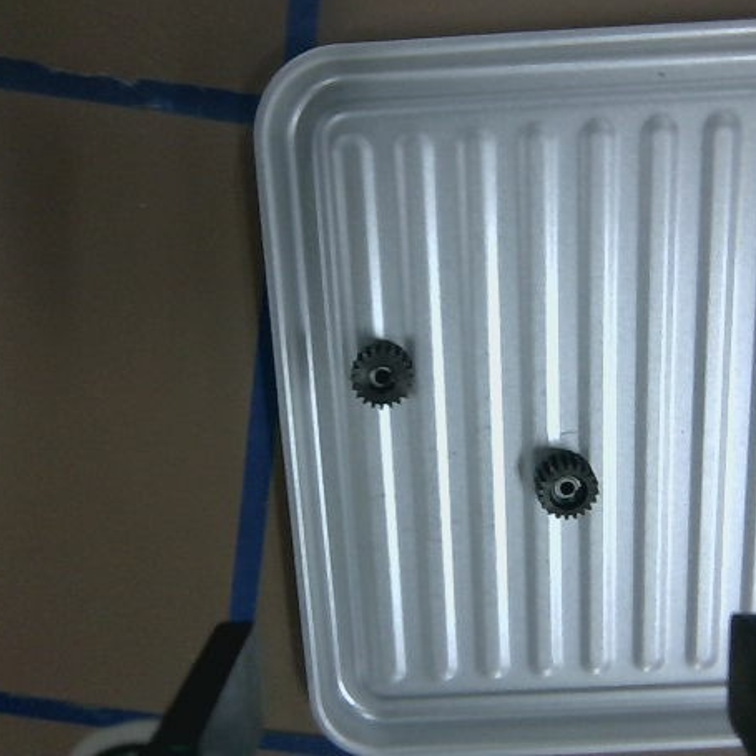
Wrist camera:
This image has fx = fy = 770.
Look at the bearing gear near (x=562, y=484): is the tray near (x=293, y=158) to its left or its right in the photo?
=> left
Which vertical direction in the image is the bearing gear near (x=562, y=484) from the tray near (x=293, y=158)? Answer up or down.
=> down
